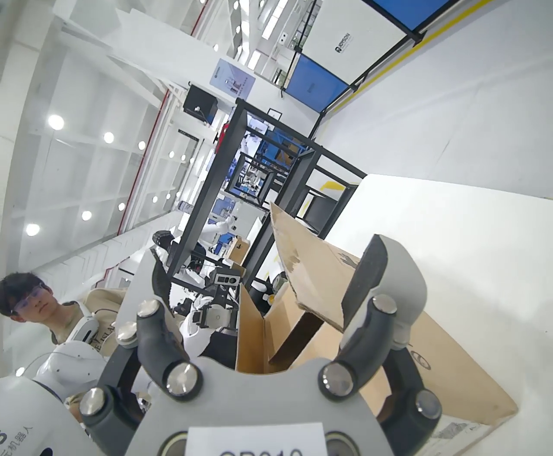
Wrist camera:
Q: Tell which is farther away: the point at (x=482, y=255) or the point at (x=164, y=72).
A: The point at (x=164, y=72)
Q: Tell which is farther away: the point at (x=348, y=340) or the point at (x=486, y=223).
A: The point at (x=486, y=223)
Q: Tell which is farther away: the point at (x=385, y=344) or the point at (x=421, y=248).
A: The point at (x=421, y=248)
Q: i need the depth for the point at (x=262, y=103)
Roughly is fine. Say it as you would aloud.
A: Two thousand eight hundred fifty-seven millimetres
